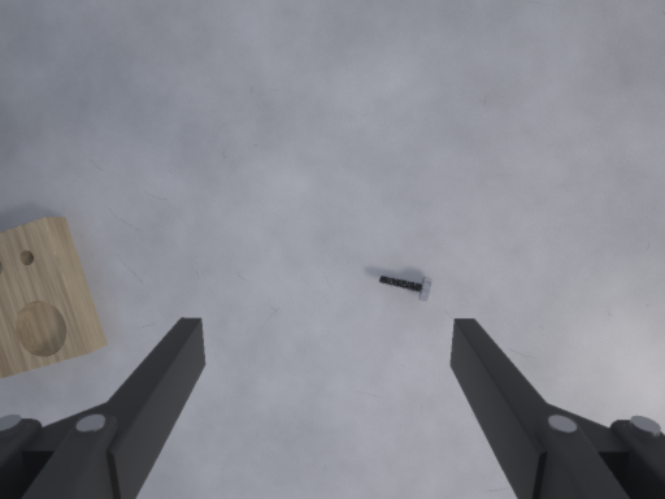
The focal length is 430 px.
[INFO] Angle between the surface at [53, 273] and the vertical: 89 deg
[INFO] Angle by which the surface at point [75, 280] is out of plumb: 0 deg
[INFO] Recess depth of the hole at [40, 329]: 11 mm
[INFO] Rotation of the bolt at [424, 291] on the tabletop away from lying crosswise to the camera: 12 deg
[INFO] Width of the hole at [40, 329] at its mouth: 37 mm
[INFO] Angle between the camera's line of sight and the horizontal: 81 deg
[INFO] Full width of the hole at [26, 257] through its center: 10 mm
